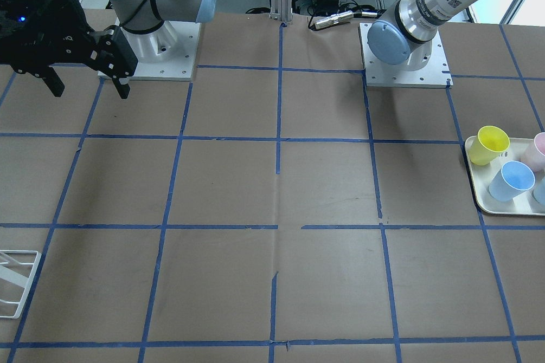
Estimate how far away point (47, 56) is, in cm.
37.5
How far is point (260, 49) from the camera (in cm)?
112.9
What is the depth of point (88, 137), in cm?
94.5
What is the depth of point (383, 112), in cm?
103.3
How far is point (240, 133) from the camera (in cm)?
97.1
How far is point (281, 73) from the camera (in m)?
1.085
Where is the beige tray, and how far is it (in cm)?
(504, 185), 85.7 cm
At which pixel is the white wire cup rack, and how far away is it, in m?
(20, 265), 0.778 m
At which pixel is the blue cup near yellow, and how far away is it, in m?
(515, 177), 0.894 m
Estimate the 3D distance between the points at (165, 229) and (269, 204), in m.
0.237
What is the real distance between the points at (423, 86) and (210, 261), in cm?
74.6
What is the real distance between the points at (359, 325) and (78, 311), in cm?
55.5
